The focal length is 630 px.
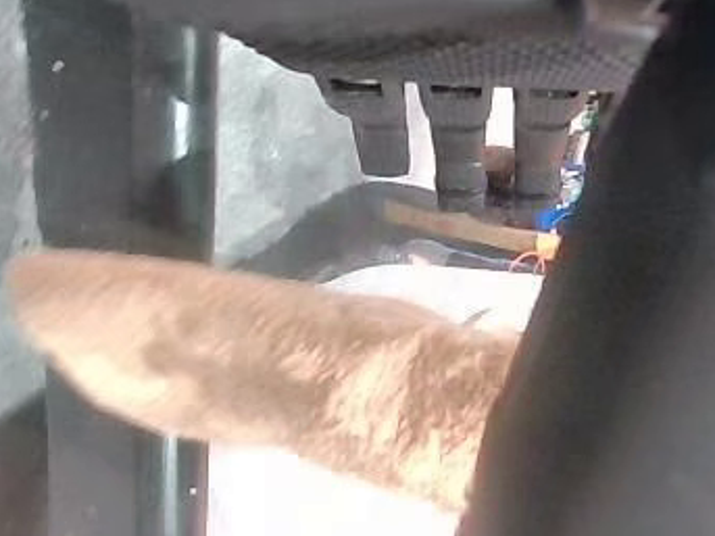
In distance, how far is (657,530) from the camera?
0.070m

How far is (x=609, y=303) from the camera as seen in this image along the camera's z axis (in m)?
0.070

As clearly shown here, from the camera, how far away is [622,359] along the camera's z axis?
0.069 metres

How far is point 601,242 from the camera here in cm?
7.1

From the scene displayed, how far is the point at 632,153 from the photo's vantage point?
6.5 cm

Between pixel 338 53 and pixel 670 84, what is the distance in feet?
0.134

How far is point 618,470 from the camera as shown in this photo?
70mm

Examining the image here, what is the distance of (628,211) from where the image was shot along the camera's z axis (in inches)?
2.60

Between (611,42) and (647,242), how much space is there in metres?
0.023

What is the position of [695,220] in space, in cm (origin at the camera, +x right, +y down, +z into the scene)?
(3.3, -0.5, 5.8)

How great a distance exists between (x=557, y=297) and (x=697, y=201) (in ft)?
0.082

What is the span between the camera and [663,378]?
0.064 metres

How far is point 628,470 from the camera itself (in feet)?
0.228

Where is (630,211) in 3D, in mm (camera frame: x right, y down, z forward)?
(30, -6, 66)

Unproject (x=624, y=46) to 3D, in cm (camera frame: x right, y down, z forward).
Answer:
(2.9, -2.5, 6.6)
